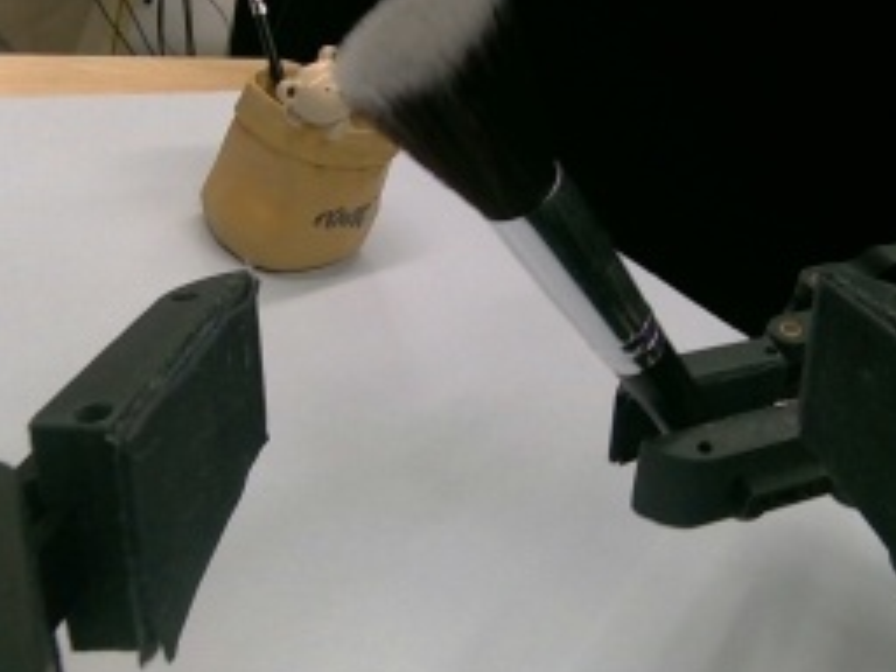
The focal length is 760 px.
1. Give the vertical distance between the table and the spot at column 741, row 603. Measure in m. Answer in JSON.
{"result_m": 0.000}
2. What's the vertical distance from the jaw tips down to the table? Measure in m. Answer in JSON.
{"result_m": 0.145}
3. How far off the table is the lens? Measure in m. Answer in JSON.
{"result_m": 0.202}
